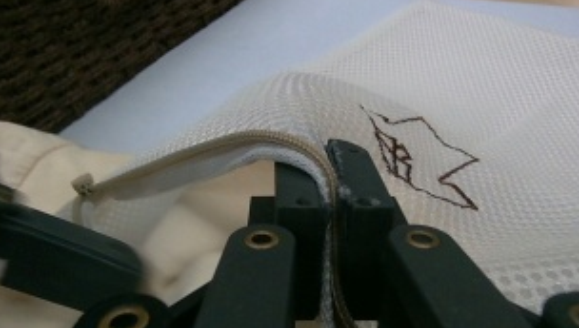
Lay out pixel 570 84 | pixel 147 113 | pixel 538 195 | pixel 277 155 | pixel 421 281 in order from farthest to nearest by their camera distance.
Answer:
pixel 147 113
pixel 570 84
pixel 538 195
pixel 277 155
pixel 421 281

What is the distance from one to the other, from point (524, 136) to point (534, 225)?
0.220 ft

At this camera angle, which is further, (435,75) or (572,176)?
(435,75)

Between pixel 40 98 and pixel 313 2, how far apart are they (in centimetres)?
25.2

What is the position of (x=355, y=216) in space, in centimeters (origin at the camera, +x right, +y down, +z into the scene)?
(1.2, 1.0, 7.8)

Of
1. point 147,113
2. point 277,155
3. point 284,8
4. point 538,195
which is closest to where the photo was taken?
point 277,155

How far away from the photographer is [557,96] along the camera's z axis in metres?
0.246

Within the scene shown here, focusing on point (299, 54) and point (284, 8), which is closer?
point (299, 54)

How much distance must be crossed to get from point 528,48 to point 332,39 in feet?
0.465

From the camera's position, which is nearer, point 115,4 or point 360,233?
point 360,233

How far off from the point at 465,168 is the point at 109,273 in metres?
0.179

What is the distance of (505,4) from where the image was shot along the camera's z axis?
1.136 feet

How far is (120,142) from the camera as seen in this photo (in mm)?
281

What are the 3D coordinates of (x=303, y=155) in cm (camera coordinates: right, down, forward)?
(0.3, -0.2, 9.8)

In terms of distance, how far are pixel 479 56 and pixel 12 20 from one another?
303 millimetres

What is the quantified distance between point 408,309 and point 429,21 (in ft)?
1.020

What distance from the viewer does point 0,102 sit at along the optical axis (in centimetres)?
26.3

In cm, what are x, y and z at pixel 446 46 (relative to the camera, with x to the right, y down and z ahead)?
(11.5, -8.6, 29.9)

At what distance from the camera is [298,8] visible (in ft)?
1.297

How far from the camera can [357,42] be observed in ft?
1.055

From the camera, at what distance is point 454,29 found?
1.026 feet

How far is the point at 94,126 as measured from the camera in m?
0.300

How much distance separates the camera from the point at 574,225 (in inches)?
7.30
